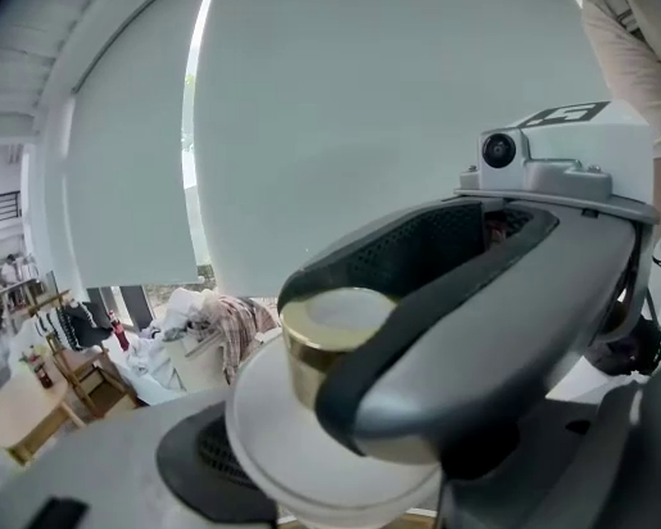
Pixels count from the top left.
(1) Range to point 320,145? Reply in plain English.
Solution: The depth is 0.488 metres.
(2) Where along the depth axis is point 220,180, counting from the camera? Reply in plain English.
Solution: The camera is 0.561 metres from point 220,180.
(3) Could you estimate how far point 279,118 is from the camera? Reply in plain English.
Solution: That's 0.488 metres.
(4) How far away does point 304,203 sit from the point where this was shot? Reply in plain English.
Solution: 0.527 metres, roughly.
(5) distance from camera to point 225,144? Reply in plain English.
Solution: 0.532 metres, roughly.
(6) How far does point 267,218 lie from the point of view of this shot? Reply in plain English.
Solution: Roughly 0.558 metres.
